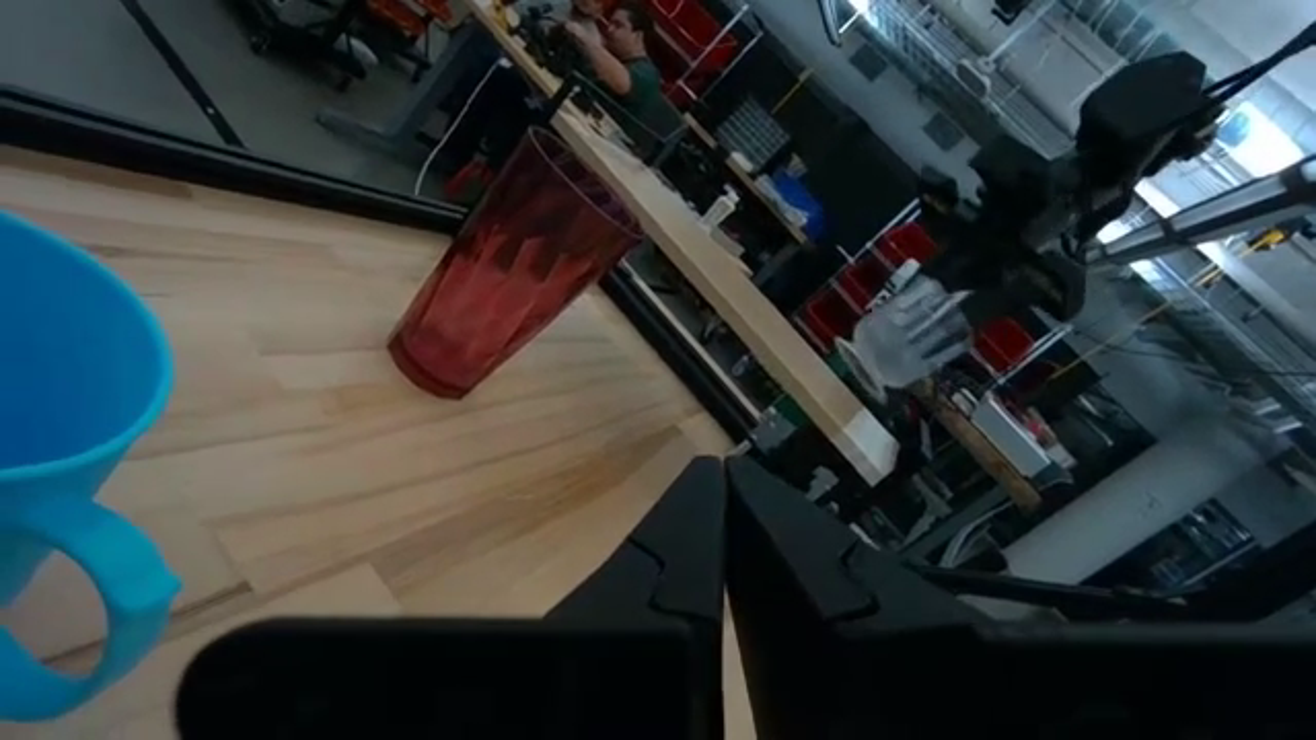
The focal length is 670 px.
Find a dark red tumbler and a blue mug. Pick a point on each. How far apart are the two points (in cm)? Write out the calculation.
Dark red tumbler: pixel (550, 229), depth ≈ 36.6 cm
Blue mug: pixel (85, 348), depth ≈ 17.8 cm
Offset in the image plane ≈ 11.9 cm
Depth offset = 36.6 − 17.8 = 18.8 cm
Straight-line distance = √(offset in the image plane² + depth offset²) = √(11.9² + 18.8²) = 22.2 cm
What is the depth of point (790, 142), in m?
4.418
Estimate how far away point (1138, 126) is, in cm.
46.0
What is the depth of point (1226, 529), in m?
4.108
